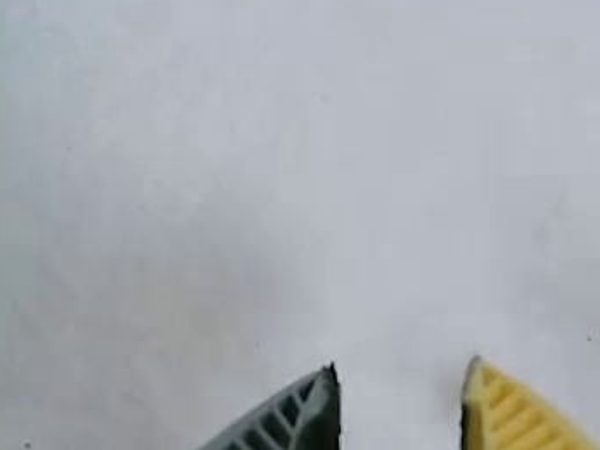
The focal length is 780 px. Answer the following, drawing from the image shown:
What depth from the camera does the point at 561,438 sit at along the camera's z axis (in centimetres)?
10.8

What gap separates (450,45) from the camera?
21.1 centimetres

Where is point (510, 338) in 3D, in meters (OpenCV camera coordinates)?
(0.052, 0.028, 0.188)

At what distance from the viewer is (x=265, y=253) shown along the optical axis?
0.637ft

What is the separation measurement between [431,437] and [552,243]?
0.059m

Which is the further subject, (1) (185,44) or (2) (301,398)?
(1) (185,44)

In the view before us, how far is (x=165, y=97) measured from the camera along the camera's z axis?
20.5cm

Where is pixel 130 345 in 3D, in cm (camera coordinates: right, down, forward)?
(-3.9, 2.8, 18.8)

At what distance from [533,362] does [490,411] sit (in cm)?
7.4

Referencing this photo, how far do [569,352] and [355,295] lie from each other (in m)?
0.056

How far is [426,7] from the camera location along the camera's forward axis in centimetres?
21.4

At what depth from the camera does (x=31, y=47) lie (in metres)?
0.208

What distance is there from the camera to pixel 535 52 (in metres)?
0.210

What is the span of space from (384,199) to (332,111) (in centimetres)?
2.7

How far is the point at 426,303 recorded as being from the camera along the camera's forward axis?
191 mm

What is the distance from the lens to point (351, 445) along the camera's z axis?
183mm

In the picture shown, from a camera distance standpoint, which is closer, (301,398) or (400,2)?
(301,398)

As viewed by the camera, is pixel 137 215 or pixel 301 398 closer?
pixel 301 398

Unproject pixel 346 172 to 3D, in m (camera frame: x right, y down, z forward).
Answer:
(0.012, -0.014, 0.200)

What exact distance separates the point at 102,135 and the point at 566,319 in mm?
125
